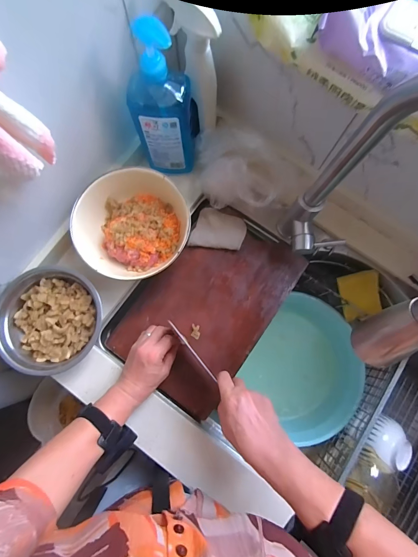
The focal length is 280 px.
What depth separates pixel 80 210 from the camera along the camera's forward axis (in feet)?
1.593

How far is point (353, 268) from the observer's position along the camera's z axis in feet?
1.948

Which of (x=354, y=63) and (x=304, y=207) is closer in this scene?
(x=354, y=63)

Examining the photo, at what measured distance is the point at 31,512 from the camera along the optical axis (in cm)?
29.7

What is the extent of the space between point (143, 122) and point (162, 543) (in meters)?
0.518

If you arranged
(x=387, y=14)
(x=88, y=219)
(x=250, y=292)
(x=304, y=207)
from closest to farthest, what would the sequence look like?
(x=387, y=14)
(x=304, y=207)
(x=88, y=219)
(x=250, y=292)

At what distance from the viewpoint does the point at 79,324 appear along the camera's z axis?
500 millimetres

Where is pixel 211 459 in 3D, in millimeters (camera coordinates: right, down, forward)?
(5, 315, 482)

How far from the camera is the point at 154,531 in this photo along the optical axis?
249 millimetres

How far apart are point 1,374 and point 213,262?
1.866 ft

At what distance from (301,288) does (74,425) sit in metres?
0.496

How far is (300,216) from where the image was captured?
1.567ft

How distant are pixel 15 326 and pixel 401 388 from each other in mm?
843

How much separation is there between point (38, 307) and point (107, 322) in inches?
4.83

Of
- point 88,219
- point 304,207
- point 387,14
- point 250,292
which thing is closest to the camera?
point 387,14

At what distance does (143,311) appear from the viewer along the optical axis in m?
0.548

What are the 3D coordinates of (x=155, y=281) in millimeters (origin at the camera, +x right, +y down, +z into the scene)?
(-109, 6, 560)

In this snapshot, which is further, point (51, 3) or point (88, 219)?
point (88, 219)

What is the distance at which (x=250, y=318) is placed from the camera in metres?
0.546

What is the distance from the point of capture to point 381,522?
0.294 m

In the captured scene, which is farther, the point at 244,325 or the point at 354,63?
the point at 244,325

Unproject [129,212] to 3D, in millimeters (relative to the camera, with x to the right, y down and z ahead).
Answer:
(-148, -124, 518)

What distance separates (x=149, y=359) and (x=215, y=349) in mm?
138
